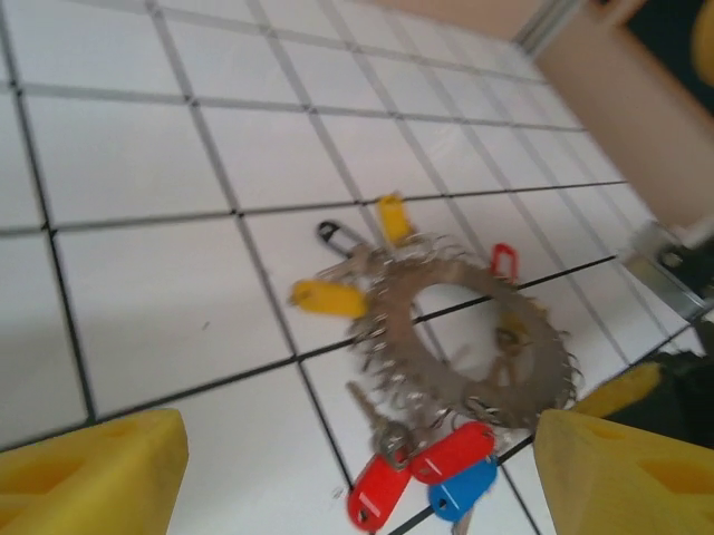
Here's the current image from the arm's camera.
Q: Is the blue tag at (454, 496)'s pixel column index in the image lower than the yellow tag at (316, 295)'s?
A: no
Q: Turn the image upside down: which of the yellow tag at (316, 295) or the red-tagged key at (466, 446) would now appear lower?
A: the yellow tag
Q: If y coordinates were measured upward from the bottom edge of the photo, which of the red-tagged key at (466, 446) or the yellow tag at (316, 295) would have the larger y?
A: the yellow tag
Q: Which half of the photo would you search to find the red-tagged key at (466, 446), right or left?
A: right
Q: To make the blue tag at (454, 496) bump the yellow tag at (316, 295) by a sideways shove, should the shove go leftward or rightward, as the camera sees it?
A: leftward
